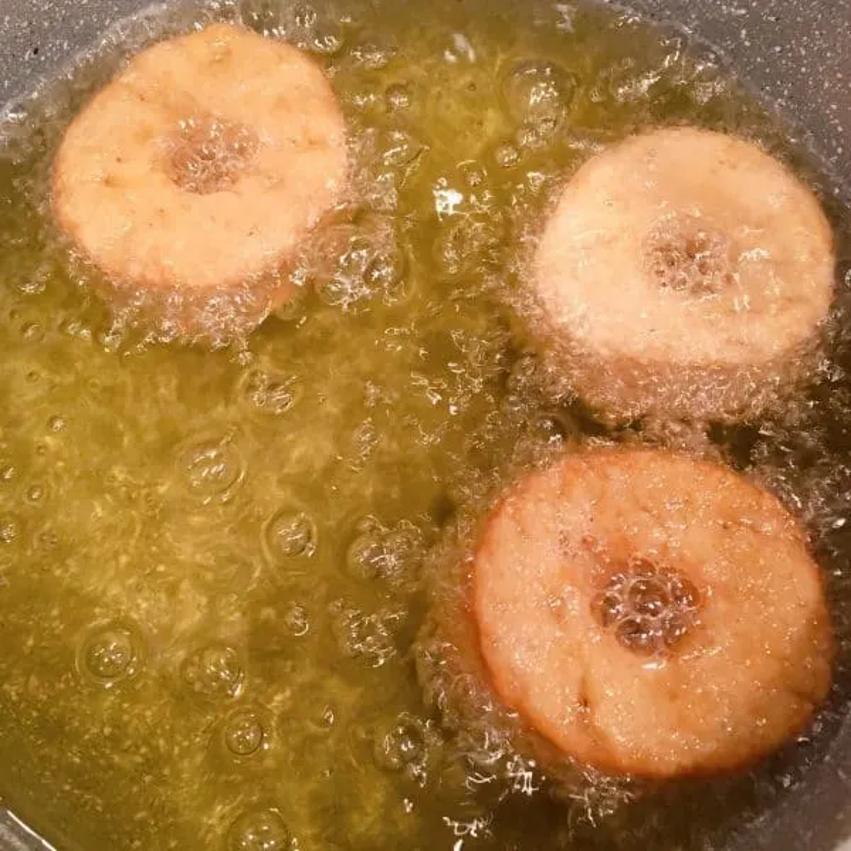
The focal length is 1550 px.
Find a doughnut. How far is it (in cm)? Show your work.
Position in the image: (650, 613)
Opposite edges: (480, 534), (823, 698)
Size in pixels = sqrt((823 - 480)**2 + (698 - 534)**2) = 380 px
True size ~ 8.5 cm
Depth = focal length * true size / size in pixels = 1550 * 8.5 / 380 = 34.7 cm
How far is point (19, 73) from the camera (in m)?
0.437
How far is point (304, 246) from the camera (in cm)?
39.5
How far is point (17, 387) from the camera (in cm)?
39.5
